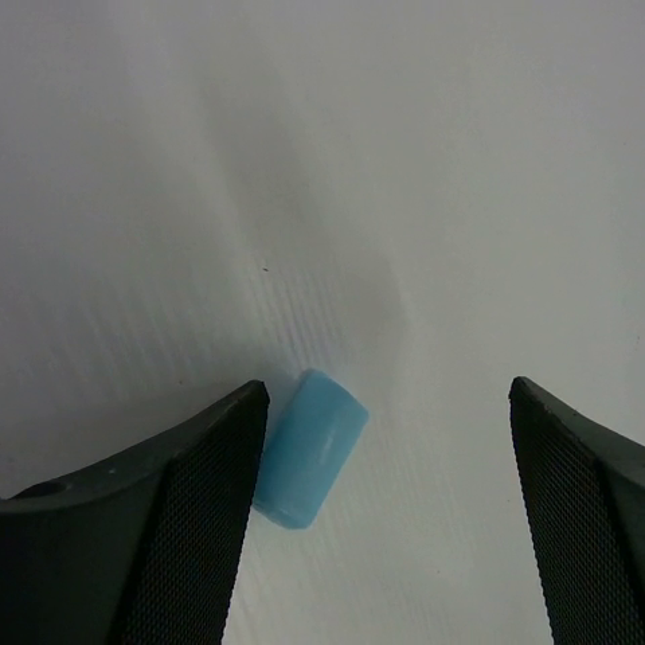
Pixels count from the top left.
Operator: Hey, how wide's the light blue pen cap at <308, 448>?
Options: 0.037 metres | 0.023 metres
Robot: 0.023 metres
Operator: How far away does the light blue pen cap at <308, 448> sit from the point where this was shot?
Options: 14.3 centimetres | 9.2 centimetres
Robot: 14.3 centimetres
